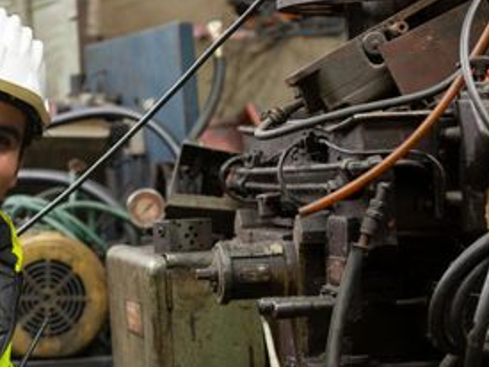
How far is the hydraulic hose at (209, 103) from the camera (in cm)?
328.7
